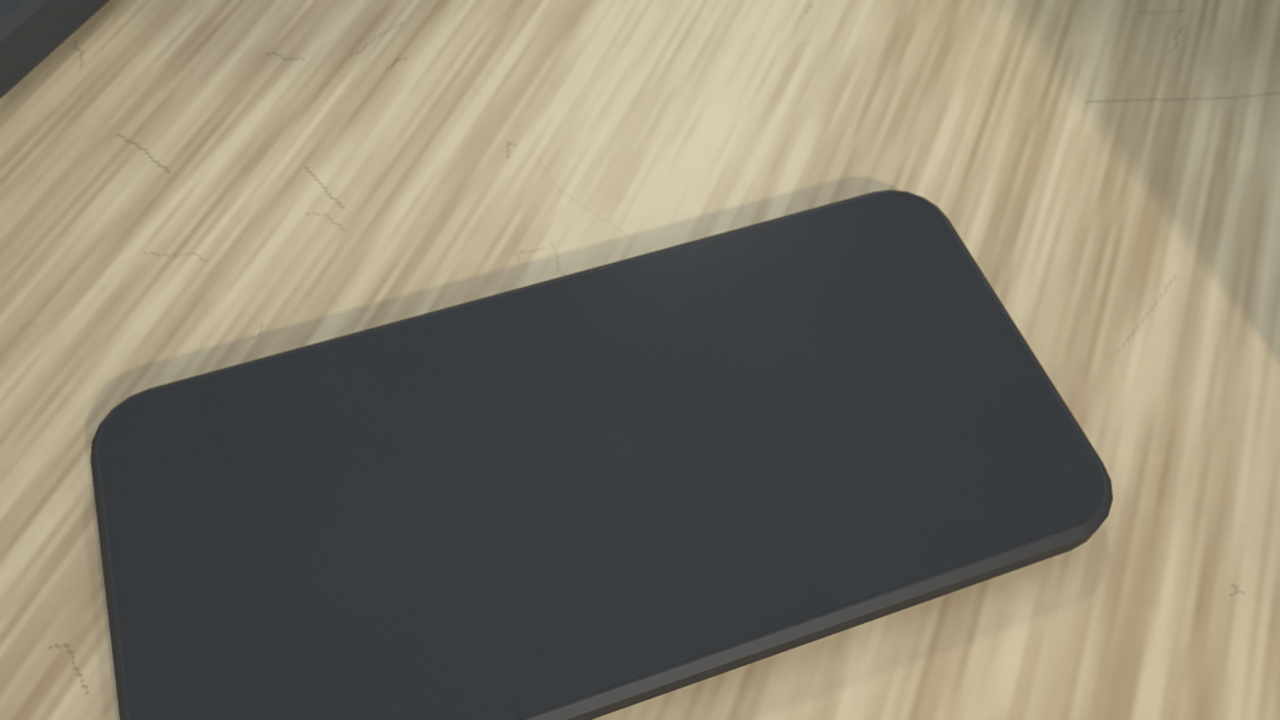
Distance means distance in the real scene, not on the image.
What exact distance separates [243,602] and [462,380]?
0.166 feet

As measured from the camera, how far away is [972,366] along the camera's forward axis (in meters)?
0.201

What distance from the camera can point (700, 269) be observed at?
0.211m

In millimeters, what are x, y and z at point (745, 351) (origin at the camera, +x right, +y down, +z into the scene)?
(19, -2, 202)

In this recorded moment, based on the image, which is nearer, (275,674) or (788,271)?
(275,674)

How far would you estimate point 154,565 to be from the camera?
178 mm

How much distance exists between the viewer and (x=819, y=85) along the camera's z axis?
249mm

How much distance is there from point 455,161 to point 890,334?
96 mm

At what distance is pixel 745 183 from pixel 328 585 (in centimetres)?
11.5

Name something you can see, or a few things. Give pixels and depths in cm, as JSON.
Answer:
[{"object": "phone", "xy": [588, 482], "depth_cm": 18.8}]

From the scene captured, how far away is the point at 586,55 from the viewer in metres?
0.252

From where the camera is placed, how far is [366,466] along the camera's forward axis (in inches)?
7.41

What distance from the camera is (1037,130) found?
0.243 m

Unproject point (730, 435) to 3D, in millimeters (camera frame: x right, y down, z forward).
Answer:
(15, 13, 193)

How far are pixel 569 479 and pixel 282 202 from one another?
89 mm

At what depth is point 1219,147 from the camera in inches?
9.51

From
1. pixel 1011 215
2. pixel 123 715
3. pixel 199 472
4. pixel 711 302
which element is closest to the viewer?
pixel 123 715

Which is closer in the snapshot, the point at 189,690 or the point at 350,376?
the point at 189,690
